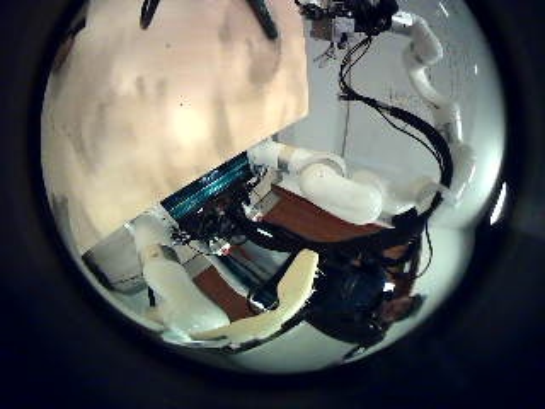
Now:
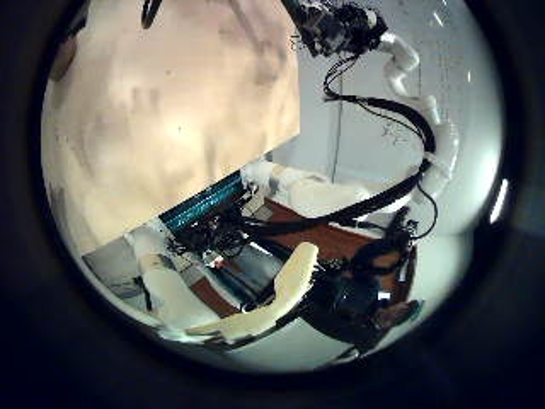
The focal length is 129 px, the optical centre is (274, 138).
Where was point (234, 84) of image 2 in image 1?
[239, 60]
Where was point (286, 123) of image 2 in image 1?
[295, 105]
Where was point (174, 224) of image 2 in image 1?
[178, 211]
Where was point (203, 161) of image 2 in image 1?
[207, 142]
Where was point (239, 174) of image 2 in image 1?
[246, 156]
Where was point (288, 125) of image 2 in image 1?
[297, 107]
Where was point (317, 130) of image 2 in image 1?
[326, 114]
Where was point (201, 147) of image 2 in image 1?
[205, 127]
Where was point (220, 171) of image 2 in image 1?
[226, 153]
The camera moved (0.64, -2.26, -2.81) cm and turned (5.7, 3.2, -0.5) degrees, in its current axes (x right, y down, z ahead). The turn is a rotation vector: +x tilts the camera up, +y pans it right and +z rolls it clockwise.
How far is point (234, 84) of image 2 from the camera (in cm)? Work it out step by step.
Match in image 1: (239, 60)
Lens distortion: too large to triangulate
Estimated depth ~ 35.7 cm
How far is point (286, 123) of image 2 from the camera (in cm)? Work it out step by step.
Match in image 1: (295, 105)
Lens distortion: small
Without the rotation = (295, 105) rotated by (-5.7, -3.2, 0.5) degrees = (288, 119)
Disparity in y = 119 - 123 = -4 px, too small to triangulate
Estimated depth ~ 63.6 cm
